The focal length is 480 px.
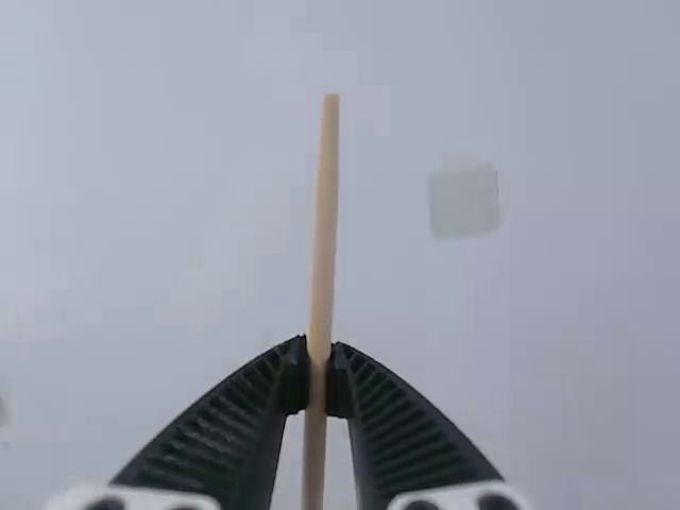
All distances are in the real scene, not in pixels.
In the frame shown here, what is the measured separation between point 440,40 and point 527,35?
0.065 meters

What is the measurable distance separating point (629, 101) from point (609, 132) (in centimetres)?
2.7

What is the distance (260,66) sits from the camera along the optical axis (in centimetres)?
37.2

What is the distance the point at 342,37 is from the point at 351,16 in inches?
0.69

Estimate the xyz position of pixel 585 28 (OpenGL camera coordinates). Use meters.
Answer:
(0.177, 0.170, -0.360)

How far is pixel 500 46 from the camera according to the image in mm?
363

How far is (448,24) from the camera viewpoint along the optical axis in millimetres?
365

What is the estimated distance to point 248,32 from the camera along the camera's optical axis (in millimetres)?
372

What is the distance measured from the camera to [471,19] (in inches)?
14.35

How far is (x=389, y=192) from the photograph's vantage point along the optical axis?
36.7cm

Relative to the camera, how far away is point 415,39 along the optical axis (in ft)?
1.201

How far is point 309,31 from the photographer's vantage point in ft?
1.214

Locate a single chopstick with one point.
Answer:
[322, 211]

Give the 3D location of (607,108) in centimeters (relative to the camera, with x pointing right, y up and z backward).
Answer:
(19.2, 10.9, -35.8)

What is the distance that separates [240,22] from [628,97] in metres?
0.299
